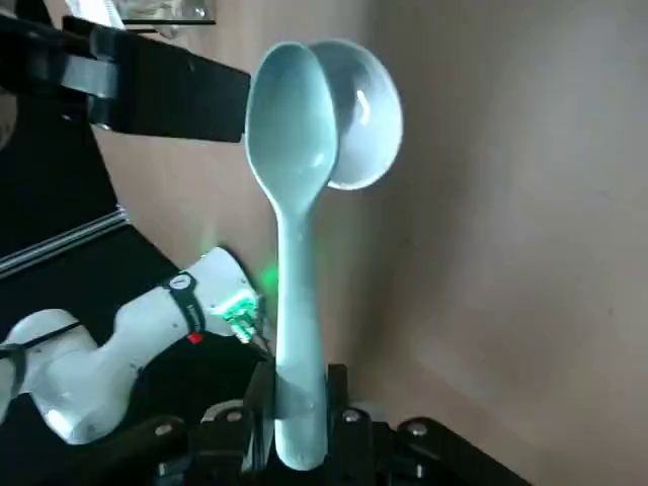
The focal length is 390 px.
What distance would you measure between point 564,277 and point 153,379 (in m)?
0.895

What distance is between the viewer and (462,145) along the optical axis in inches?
13.97

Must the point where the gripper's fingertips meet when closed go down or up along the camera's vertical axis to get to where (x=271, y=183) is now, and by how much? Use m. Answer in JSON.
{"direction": "up", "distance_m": 0.078}

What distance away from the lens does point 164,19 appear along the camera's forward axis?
491 millimetres

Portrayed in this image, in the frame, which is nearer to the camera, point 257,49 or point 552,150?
point 552,150

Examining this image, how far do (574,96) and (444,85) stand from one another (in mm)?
103

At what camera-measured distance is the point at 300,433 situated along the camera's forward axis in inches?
5.24

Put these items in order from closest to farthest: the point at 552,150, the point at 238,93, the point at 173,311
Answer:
the point at 238,93 < the point at 552,150 < the point at 173,311

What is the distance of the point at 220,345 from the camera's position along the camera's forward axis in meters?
0.979

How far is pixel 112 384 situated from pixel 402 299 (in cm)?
49.5

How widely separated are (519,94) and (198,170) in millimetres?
611

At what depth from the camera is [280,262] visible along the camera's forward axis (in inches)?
5.65

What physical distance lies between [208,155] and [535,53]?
0.562m

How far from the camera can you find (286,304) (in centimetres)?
14.0

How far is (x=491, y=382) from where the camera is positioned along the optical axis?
0.465m

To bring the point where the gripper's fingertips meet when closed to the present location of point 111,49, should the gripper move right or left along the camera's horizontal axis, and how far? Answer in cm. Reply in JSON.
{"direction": "left", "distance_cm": 7.2}

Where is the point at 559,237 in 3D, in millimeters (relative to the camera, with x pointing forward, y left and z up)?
(330, -198, 6)

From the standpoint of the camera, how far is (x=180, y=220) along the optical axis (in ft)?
3.153

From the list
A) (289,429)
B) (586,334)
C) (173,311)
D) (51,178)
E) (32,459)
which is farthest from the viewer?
(51,178)

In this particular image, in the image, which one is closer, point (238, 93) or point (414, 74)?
point (238, 93)

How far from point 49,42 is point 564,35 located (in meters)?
0.300

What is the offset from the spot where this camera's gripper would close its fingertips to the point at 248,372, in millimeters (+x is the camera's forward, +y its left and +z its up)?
(791, 177, -254)

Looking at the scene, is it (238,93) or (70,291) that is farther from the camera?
(70,291)

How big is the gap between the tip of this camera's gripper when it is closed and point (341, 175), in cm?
11.7

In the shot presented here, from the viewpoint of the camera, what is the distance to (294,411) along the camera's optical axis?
0.134m

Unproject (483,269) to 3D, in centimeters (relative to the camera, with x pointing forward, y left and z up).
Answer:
(40.1, -16.2, -2.6)

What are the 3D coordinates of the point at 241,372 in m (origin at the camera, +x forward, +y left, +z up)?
(0.946, 0.203, -0.308)
